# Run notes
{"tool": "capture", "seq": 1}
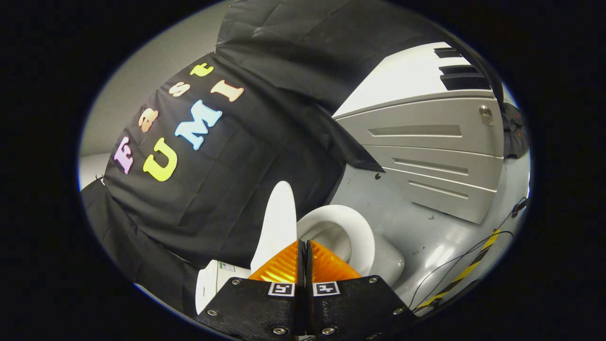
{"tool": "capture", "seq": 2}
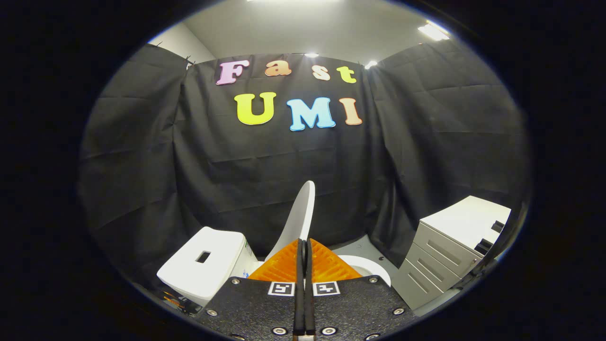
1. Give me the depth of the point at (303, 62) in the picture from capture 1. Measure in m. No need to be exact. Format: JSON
{"answer_m": 0.71}
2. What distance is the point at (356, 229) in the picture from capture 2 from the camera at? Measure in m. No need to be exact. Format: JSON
{"answer_m": 1.30}
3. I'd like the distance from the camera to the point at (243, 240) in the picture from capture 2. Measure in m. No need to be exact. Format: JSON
{"answer_m": 0.45}
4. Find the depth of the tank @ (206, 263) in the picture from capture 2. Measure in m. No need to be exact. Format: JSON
{"answer_m": 0.29}
